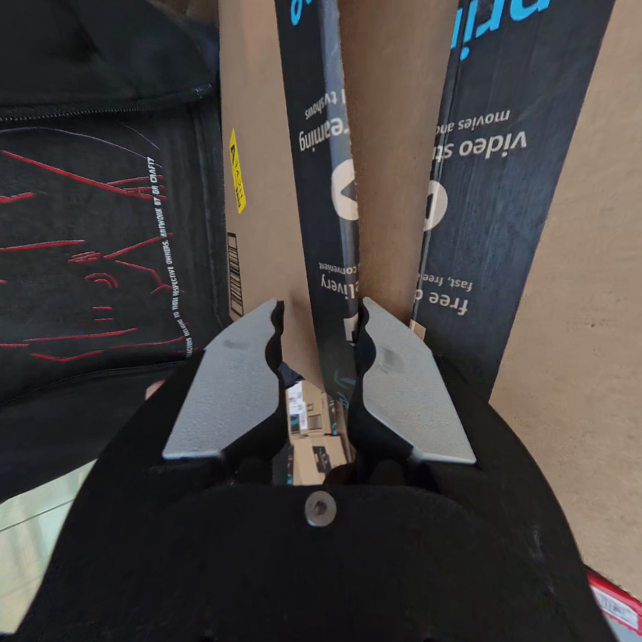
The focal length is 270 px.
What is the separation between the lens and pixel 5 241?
0.143 meters

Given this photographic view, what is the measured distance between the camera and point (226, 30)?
0.186m

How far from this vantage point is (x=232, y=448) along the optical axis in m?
0.063

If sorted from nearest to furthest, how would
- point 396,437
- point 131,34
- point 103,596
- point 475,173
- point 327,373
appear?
point 103,596 → point 396,437 → point 475,173 → point 327,373 → point 131,34

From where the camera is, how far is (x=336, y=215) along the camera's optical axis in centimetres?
9.6

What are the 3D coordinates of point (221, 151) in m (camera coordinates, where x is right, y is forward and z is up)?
(-0.084, 0.226, 0.142)

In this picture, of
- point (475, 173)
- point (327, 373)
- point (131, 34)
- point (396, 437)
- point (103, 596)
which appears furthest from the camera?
point (131, 34)

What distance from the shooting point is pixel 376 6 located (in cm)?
10.7

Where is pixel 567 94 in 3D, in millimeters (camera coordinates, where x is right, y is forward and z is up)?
(64, 70, 59)

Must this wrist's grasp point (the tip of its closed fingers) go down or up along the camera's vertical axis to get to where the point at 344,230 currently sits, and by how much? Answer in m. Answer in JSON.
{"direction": "up", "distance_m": 0.023}

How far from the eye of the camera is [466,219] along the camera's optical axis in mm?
92

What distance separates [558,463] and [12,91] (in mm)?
273

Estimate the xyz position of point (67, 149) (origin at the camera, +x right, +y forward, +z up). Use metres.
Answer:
(-0.145, 0.154, 0.098)

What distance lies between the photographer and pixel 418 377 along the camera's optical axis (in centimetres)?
8.4

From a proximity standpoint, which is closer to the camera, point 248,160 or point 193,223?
point 248,160

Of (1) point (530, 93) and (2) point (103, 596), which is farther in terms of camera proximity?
(1) point (530, 93)

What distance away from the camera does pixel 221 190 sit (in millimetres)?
236

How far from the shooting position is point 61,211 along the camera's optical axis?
15.7cm

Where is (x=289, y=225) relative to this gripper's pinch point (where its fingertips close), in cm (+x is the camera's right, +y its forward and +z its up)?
(-1.8, 1.4, 4.7)

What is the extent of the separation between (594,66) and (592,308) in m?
0.060

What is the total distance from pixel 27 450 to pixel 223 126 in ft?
0.860

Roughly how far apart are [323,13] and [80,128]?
0.540ft

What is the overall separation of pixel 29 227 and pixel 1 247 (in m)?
0.017

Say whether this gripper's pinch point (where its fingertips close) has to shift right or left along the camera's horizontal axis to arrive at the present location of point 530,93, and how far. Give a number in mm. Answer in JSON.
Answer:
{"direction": "right", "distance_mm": 58}

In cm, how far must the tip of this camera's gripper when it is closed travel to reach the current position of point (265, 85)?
12.9

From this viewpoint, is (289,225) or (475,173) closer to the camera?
(475,173)

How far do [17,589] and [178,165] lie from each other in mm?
2344
